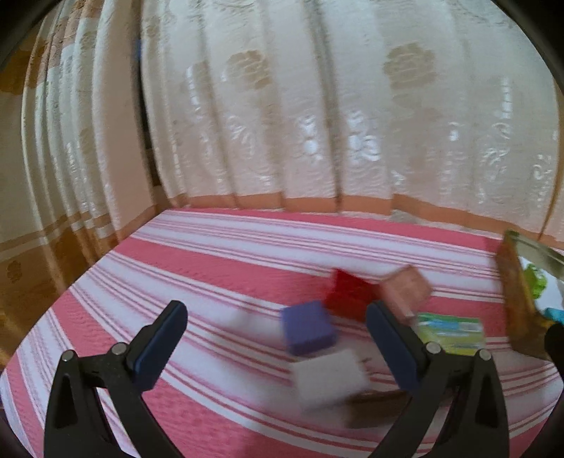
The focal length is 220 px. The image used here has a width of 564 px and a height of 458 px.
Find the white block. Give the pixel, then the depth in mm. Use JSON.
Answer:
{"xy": [330, 382], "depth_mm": 116}

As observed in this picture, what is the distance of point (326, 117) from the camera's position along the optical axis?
267 millimetres

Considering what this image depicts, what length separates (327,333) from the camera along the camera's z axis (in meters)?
0.151

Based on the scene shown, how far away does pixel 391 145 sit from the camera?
0.960 ft

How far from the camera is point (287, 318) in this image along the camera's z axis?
168mm

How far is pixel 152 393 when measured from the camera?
0.125 m

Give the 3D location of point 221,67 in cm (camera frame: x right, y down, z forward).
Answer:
(-9.0, -28.8, 26.5)

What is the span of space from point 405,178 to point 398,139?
0.223 feet

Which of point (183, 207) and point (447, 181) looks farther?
point (183, 207)

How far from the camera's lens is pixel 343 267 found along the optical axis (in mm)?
249

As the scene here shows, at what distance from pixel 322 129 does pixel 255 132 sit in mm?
114

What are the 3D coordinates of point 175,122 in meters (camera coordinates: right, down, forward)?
(-0.194, -0.230, 0.339)

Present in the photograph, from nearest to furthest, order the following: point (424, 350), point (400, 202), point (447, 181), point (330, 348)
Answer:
point (424, 350) → point (330, 348) → point (447, 181) → point (400, 202)

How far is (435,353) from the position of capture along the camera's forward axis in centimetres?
5.8

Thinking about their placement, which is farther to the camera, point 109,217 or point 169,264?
point 109,217

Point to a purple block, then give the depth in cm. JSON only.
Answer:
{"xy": [307, 333], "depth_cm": 15.4}

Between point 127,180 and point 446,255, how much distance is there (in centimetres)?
58.3

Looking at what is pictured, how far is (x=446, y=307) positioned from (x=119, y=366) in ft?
0.877

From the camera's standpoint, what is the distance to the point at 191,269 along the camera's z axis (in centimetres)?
27.1
